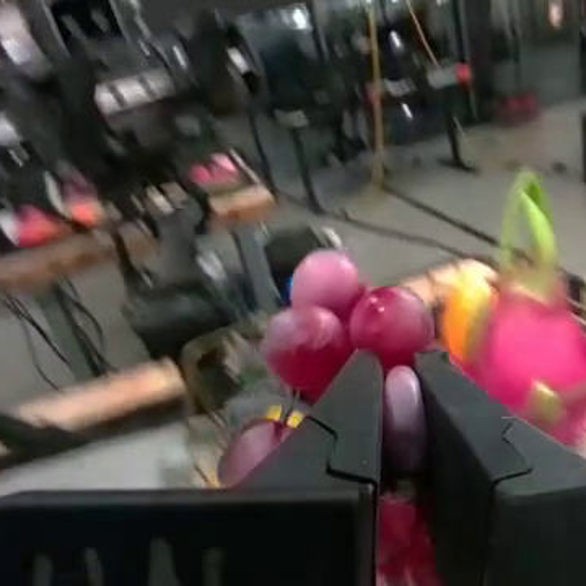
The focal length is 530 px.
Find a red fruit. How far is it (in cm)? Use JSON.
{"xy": [305, 349], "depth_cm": 11.2}
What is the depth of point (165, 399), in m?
0.57
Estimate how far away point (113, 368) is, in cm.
159.6
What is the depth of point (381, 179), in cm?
452.9
